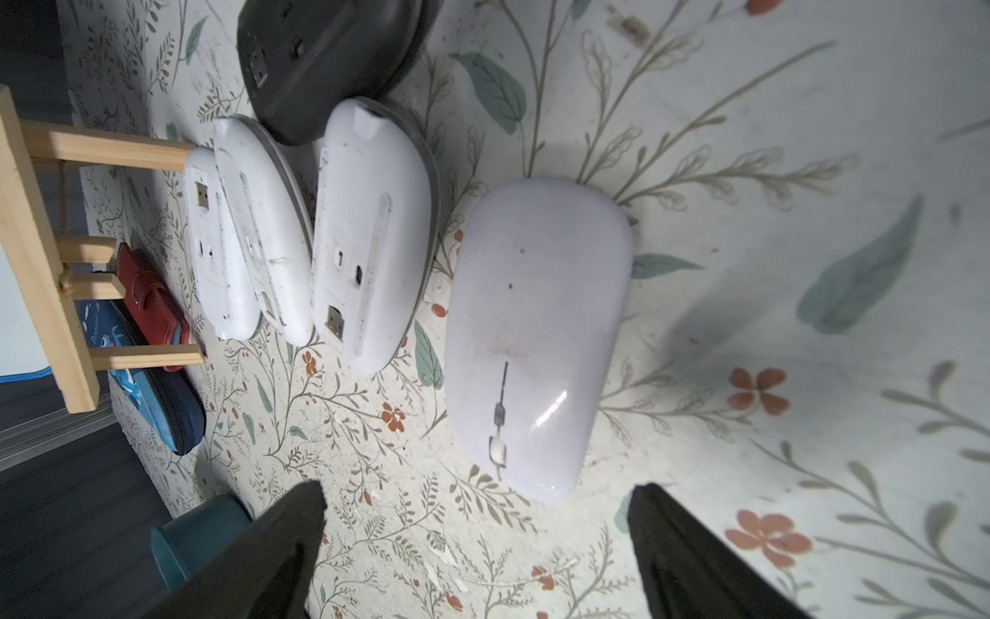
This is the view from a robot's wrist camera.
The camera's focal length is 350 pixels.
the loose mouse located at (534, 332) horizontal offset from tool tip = right 16 mm
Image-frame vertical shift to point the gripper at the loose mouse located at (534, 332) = up
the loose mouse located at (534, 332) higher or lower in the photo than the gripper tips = higher
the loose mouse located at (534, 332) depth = 107 mm
